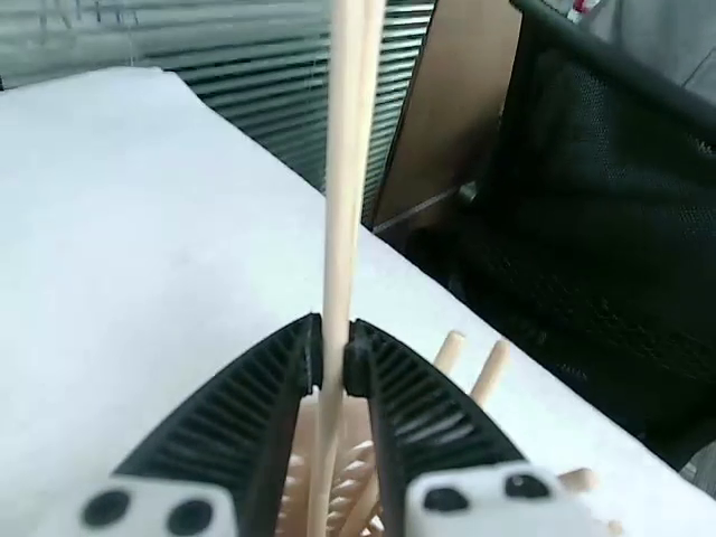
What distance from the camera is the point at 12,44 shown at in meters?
0.519

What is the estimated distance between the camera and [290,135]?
2.844ft

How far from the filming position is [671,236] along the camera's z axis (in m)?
0.494

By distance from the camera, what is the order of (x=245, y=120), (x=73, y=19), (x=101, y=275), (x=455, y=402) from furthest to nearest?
(x=245, y=120) → (x=73, y=19) → (x=101, y=275) → (x=455, y=402)

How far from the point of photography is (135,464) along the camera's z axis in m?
0.084

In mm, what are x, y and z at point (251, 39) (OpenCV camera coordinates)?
(-165, -323, 713)

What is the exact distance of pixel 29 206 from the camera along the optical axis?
0.417 metres

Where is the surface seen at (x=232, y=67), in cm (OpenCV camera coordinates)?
(-19.3, -28.5, 71.7)

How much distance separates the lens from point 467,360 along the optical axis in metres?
0.409

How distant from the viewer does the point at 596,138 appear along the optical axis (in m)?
0.522

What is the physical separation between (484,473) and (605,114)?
1.698ft

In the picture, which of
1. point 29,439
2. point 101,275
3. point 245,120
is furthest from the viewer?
point 245,120

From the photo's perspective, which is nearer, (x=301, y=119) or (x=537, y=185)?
(x=537, y=185)

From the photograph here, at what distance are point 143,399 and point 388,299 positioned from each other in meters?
0.208

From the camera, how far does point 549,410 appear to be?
1.269 feet

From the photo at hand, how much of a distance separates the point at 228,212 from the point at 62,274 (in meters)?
0.149

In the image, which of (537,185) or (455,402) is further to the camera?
(537,185)

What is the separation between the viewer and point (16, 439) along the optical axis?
28.2 cm

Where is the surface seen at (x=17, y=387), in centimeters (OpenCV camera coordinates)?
(-21.2, 7.1, 30.4)

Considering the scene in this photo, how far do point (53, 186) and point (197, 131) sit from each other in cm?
16.6

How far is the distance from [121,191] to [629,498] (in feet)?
1.550

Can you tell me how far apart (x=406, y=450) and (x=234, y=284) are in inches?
13.34

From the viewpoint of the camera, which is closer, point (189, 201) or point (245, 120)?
point (189, 201)
